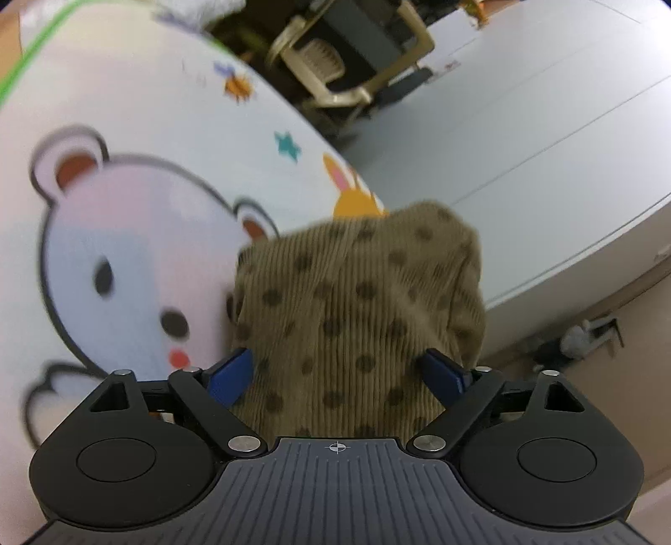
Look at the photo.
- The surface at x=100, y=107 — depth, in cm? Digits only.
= 16.0
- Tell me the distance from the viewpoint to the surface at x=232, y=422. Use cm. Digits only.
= 6.9
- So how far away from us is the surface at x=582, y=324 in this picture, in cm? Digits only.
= 90.3
